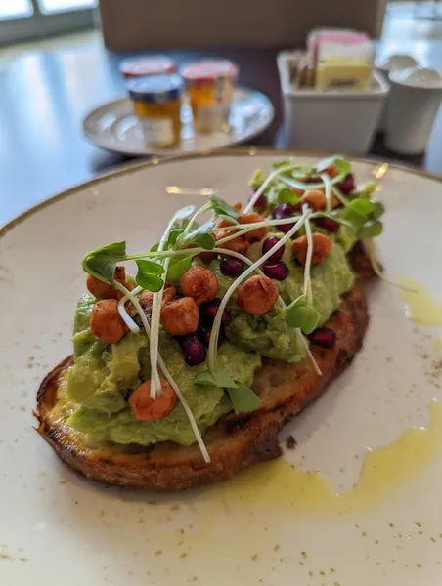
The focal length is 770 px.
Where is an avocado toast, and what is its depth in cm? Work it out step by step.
Location: (215, 333)
Edges: (68, 465), (371, 187)
Size in pixels = sqrt((371 - 68)^2 + (465 - 187)^2) = 411 px
Real size: about 12.5 cm
Depth = focal length * real size / size in pixels = 770 * 12.5 / 411 = 23.4 cm
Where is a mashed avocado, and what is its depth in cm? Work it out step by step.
Location: (235, 355)
Edges: (68, 421), (352, 282)
Size in pixels = sqrt((352 - 68)^2 + (421 - 282)^2) = 316 px
Real size: about 9.2 cm
Depth = focal length * real size / size in pixels = 770 * 9.2 / 316 = 22.4 cm
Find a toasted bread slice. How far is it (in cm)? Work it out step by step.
Location: (220, 438)
Edges: (76, 470), (361, 344)
Size in pixels = sqrt((361 - 76)^2 + (470 - 344)^2) = 312 px
Real size: about 9.6 cm
Depth = focal length * real size / size in pixels = 770 * 9.6 / 312 = 23.7 cm
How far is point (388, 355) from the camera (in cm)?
27.4
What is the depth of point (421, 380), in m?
0.264
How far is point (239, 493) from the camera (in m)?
0.235
